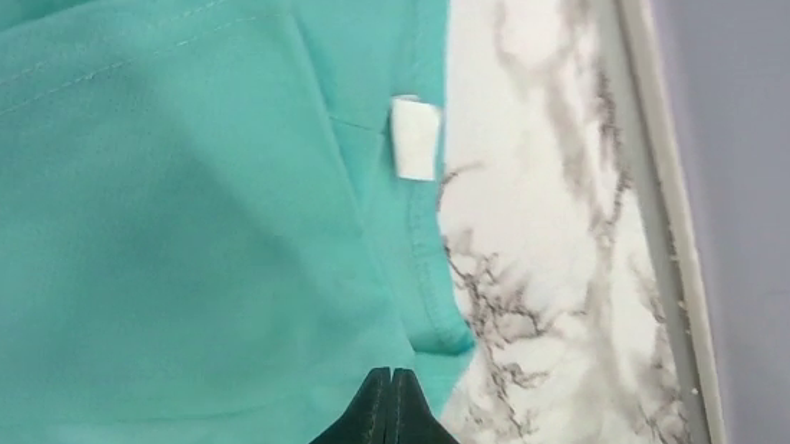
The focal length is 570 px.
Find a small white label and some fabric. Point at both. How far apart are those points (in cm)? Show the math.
Small white label: at (414, 118), depth ~ 18.9 cm
Fabric: at (193, 246), depth ~ 17.4 cm
Offset in the image plane ~ 8.2 cm
Depth offset = 18.9 - 17.4 = 1.5 cm
Straight-line distance = sqrt(offset in the image plane**2 + depth offset**2) = sqrt(8.2**2 + 1.5**2) = 8.3 cm
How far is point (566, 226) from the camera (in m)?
0.25
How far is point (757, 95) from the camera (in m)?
0.23
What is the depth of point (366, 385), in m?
0.13
